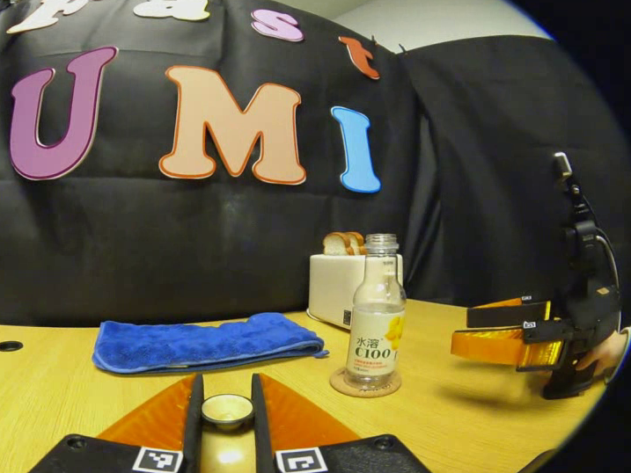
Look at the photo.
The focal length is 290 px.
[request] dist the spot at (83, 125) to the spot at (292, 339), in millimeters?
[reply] I get 581 mm.
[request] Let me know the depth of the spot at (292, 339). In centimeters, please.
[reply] 37.3 cm.
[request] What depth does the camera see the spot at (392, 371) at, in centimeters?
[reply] 28.1 cm from the camera.
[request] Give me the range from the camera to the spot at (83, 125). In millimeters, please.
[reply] I'd estimate 365 mm.
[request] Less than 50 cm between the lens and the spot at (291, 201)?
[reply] no
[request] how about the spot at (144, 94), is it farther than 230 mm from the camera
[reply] yes
